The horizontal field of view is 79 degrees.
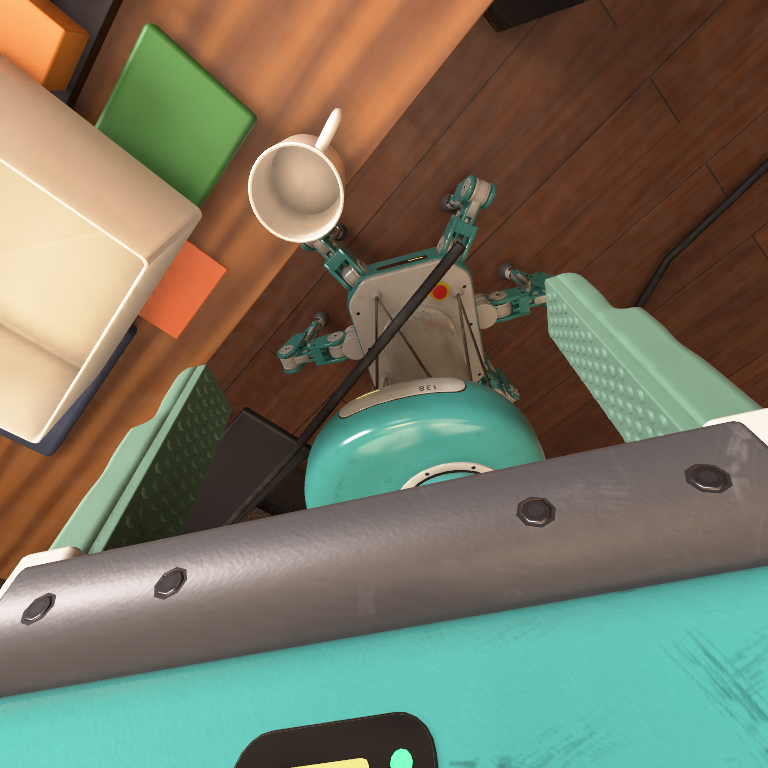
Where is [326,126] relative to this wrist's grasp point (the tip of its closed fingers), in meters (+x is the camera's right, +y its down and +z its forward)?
(-0.050, -0.223, 0.267)

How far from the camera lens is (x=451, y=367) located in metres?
0.863

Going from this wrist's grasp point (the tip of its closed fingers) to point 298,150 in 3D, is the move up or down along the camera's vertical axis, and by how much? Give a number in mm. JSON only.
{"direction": "up", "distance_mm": 242}

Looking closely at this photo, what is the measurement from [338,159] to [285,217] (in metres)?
0.083

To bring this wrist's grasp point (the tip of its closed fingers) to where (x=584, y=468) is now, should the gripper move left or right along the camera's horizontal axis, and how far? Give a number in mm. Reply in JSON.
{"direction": "right", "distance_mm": 29}

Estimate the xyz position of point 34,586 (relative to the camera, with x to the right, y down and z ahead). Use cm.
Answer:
(-5.3, 3.1, 7.0)

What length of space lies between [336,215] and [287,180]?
0.107 meters

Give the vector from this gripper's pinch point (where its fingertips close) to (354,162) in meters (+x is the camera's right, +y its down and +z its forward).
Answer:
(-0.031, -0.236, 0.362)

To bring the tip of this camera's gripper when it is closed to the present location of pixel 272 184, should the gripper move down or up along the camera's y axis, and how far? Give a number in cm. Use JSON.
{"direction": "up", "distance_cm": 21.3}

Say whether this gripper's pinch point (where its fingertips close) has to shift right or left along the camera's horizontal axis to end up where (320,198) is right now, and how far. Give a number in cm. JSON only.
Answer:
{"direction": "left", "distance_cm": 7.1}

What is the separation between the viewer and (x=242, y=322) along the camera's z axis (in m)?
1.404

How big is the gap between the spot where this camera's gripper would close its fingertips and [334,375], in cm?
137.7

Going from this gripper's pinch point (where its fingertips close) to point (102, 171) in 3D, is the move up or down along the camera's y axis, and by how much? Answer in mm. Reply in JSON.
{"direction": "up", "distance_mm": 173}

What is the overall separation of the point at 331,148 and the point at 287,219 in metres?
0.087

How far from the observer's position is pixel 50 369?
57.9cm

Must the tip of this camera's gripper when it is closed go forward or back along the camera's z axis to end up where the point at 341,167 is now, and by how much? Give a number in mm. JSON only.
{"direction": "forward", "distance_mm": 327}

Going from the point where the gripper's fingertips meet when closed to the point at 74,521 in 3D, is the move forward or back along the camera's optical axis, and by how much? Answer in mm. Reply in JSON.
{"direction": "back", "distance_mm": 51}

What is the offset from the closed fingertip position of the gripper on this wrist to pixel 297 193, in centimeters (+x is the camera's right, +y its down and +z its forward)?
(-9.6, -20.6, 37.3)

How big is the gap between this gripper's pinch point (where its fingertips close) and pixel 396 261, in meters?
0.974

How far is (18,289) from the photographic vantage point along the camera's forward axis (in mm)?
540
